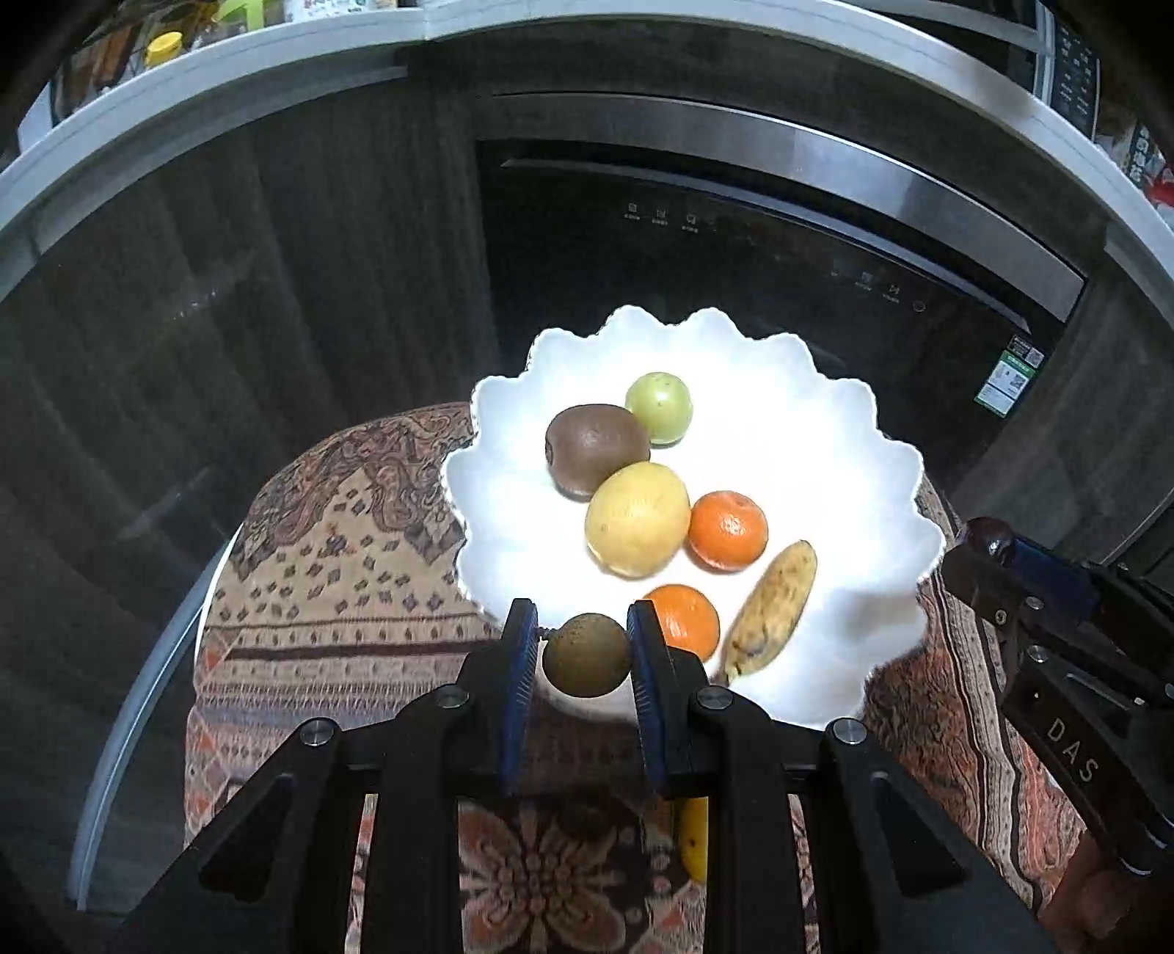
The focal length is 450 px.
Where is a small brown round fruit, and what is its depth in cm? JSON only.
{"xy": [588, 655], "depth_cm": 10.8}
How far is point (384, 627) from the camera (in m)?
0.242
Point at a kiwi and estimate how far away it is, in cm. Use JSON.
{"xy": [596, 446], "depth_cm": 25.2}
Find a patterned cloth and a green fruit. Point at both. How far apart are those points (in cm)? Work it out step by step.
Patterned cloth: pixel (331, 588), depth ~ 25.4 cm
Green fruit: pixel (659, 408), depth ~ 28.6 cm
Difference across the image ~ 24.0 cm
Depth difference = 28.6 - 25.4 = 3.2 cm
Total distance = sqrt(difference across the image**2 + depth difference**2) = sqrt(24.0**2 + 3.2**2) = 24.2 cm
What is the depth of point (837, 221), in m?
0.276
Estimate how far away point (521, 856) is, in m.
0.171
